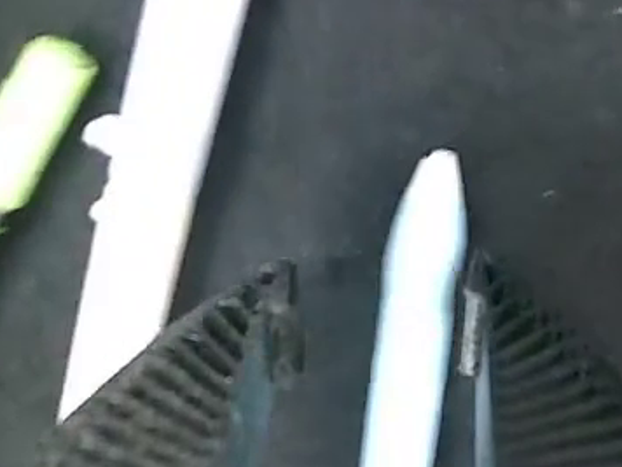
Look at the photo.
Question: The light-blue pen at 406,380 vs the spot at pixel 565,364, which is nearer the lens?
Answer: That's the spot at pixel 565,364.

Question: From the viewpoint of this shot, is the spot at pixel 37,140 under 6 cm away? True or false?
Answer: False.

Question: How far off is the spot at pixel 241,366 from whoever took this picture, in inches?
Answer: It's roughly 4 in from the lens.

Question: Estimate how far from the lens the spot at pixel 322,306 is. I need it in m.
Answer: About 0.14 m.

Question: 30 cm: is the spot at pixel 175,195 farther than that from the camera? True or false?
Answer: False.

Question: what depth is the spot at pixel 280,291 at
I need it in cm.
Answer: It's 12 cm away.

